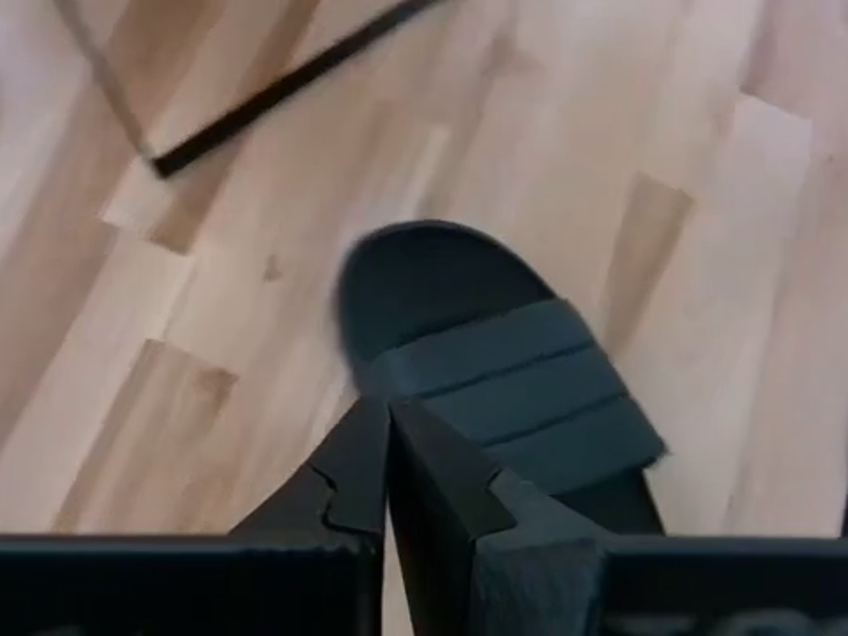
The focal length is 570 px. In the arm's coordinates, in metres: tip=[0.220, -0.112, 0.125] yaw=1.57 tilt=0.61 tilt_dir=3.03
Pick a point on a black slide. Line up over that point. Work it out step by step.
Black slide: pixel (467, 341)
Where the gripper would land: (342, 451)
Offset right in the picture ≈ 0.042 m
Offset up in the picture ≈ 0.037 m
Picture right, in the arm's axes = (cos(yaw), sin(yaw)) = (cos(1.57), sin(1.57)) = (0.001, 1.000)
Picture up, in the arm's axes = (-sin(yaw), cos(yaw)) = (-1.000, 0.001)
Move = offset right * picture right + offset up * picture up = 0.042 * (0.001, 1.000) + 0.037 * (-1.000, 0.001) = (-0.037, 0.042) m
Goal = tip + move = (0.220, -0.112) + (-0.037, 0.042) = (0.183, -0.070) m
Length of the move = sqrt((-0.037)^2 + 0.042^2) = 0.056 m
Lined up before the move (within 0.02 m)? 0.056 >= 0.02, so no
